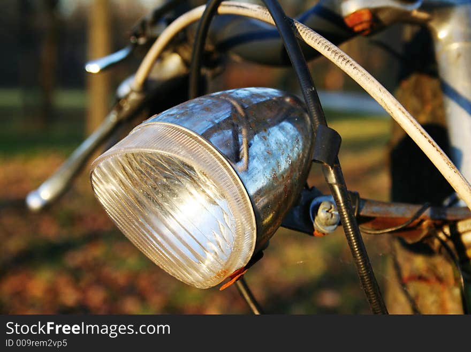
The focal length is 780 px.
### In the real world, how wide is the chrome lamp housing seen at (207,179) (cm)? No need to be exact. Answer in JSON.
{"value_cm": 7}

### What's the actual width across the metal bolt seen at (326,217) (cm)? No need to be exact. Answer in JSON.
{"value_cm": 1}

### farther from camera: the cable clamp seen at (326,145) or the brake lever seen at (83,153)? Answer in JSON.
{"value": "brake lever"}

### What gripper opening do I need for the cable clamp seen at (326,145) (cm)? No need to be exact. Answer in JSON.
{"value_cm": 1}

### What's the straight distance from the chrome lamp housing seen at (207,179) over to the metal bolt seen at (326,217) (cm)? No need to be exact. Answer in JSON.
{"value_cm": 6}

